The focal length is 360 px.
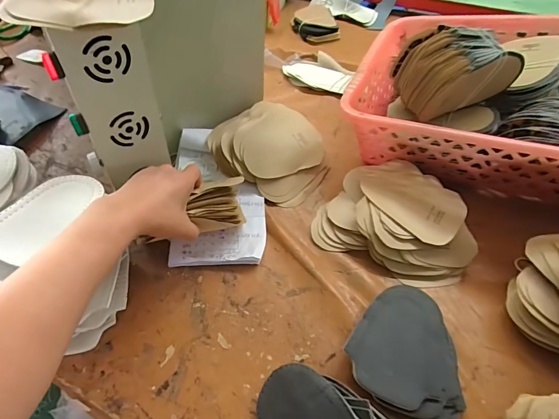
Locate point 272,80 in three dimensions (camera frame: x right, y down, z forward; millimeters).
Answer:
(-16, -263, 745)

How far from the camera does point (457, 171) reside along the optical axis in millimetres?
544

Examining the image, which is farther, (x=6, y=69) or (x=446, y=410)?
(x=6, y=69)

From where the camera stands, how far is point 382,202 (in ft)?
1.660

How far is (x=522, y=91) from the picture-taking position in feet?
1.782

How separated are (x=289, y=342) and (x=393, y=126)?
318mm

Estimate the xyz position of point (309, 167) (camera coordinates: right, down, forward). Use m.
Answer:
(0.044, -0.066, 0.575)

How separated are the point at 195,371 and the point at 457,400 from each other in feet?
0.900

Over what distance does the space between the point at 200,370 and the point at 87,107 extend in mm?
322

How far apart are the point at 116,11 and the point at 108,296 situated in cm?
28.4

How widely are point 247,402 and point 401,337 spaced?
0.589 ft

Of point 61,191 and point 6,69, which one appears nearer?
point 61,191

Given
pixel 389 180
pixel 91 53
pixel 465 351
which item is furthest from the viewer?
pixel 389 180

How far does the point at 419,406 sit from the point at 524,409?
0.088m

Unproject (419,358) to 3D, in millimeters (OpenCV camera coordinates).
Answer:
(146, 156, 398)

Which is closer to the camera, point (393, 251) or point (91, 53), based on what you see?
point (91, 53)

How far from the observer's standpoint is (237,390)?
1.287 ft

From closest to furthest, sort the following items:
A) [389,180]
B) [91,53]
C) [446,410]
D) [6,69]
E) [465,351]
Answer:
[91,53] < [446,410] < [465,351] < [389,180] < [6,69]

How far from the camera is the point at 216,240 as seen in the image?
498 millimetres

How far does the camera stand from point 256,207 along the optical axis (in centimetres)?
53.6

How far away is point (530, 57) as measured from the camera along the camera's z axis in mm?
584

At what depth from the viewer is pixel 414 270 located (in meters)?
0.484

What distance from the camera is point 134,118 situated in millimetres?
425
